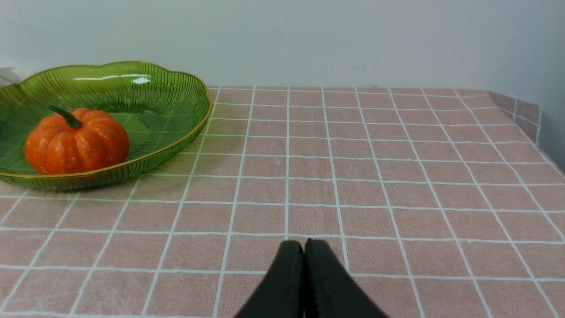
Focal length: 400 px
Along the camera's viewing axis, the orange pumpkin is 34.2 cm out.
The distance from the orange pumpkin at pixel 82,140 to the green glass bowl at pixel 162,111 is 14.7 cm.
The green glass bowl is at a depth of 48.1 cm.
